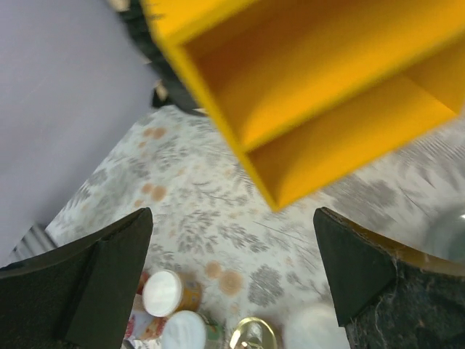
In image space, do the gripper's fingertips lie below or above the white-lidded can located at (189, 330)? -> above
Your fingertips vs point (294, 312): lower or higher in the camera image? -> higher
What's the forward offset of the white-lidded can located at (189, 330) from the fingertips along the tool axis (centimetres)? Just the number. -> 0.5
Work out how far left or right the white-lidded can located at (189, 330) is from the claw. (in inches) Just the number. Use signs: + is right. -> -2.4
